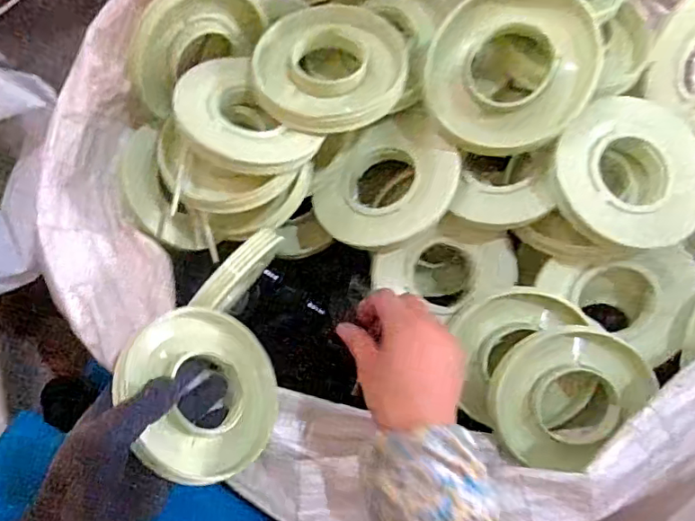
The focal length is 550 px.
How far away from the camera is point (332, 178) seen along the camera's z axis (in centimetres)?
54.4

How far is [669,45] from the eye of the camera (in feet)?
1.93

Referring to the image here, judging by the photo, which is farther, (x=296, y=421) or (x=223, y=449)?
(x=296, y=421)

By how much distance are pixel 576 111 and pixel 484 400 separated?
0.811 ft

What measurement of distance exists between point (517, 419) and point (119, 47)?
478 mm

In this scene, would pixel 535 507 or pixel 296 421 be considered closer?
pixel 535 507

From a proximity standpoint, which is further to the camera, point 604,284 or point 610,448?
point 604,284

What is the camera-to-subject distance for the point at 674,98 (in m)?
0.62

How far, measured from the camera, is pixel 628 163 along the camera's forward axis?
545mm

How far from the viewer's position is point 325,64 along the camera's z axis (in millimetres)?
543

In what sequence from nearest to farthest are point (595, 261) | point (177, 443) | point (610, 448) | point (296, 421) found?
point (177, 443), point (610, 448), point (296, 421), point (595, 261)

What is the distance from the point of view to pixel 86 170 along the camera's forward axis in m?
0.50

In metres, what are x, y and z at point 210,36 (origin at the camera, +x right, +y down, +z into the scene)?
(-0.128, -0.198, 0.517)

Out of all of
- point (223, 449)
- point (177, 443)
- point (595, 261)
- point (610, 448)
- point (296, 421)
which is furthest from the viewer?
point (595, 261)

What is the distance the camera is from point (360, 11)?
1.763ft

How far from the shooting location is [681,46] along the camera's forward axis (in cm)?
58.8

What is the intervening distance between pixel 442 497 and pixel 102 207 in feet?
1.30

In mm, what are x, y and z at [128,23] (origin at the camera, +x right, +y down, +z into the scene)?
(-190, -200, 478)

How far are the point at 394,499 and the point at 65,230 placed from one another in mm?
353

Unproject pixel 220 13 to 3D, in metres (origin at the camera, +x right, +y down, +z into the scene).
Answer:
(-0.116, -0.213, 0.509)

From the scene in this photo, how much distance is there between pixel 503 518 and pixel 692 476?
155 millimetres

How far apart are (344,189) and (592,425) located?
30.3 centimetres

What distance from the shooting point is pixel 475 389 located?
20.34 inches
